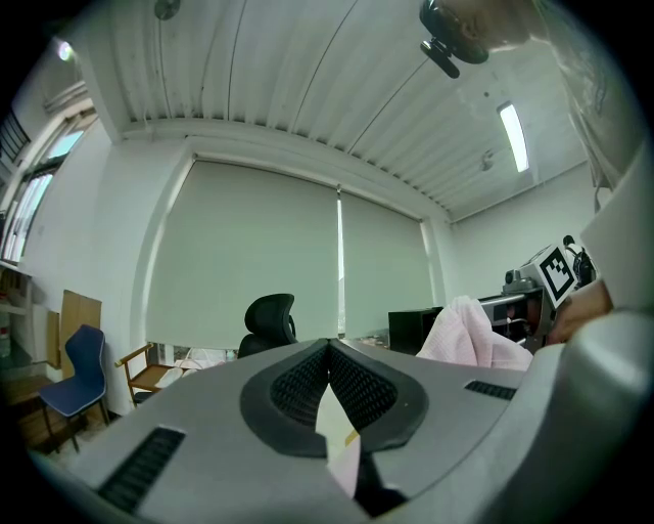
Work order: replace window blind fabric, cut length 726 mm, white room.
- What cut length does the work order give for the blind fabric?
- 726 mm
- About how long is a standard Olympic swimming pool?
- A standard Olympic swimming pool is 50 metres long.
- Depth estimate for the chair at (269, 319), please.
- about 0.46 m
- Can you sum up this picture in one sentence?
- A wide-angle view from a gripper shows a white room with large covered windows, some chairs, a pink cloth item on the right and a person partly visible at the edge.
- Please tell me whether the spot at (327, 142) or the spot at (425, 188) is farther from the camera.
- the spot at (425, 188)
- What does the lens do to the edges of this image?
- Curves them, with dark corners
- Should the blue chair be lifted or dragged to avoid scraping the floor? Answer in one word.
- Lifted
